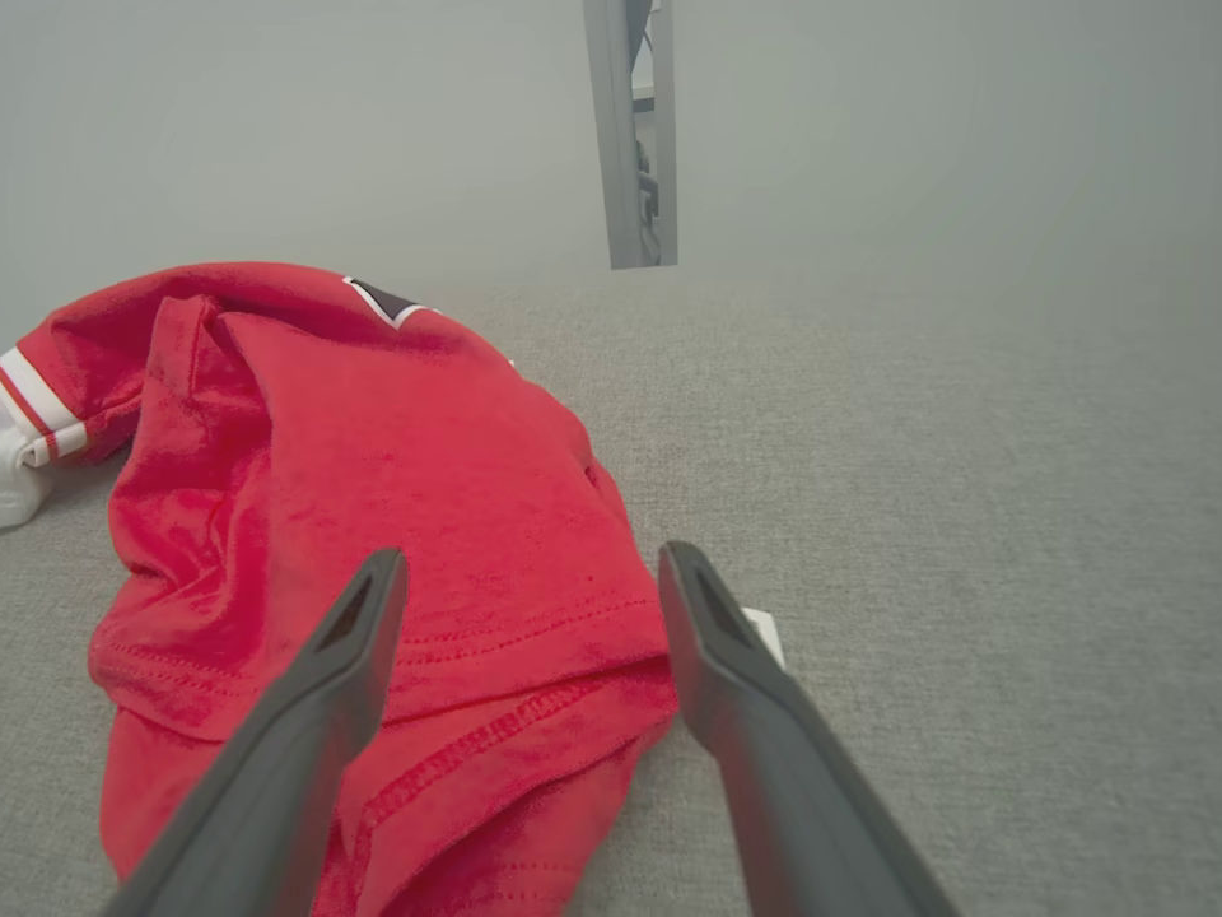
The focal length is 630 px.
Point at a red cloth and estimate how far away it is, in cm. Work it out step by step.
Location: (340, 431)
Endpoints: (89, 655), (629, 530)
Apparent span = √((629 − 89)² + (655 − 530)²) = 554 px
Actual span ≈ 14.2 cm
Depth = focal length × actual span ÷ apparent span = 630 × 14.2 ÷ 554 = 16.1 cm
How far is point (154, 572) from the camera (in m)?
0.19
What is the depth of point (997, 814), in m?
0.12
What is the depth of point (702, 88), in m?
0.54
